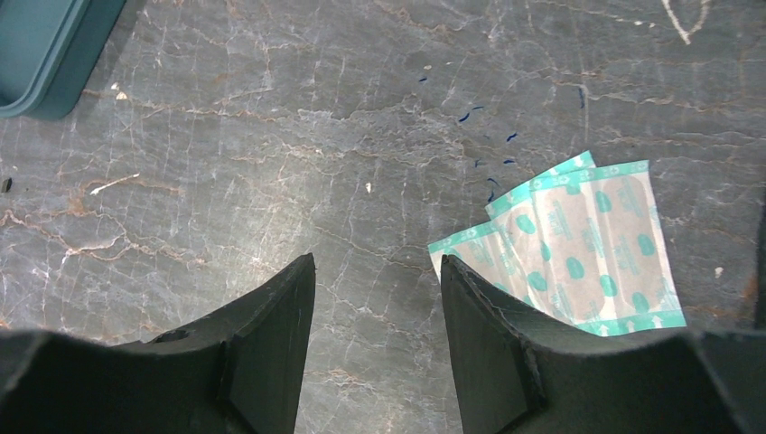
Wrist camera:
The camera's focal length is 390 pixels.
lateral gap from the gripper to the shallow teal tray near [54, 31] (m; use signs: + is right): -0.200
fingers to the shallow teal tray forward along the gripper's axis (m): 0.159
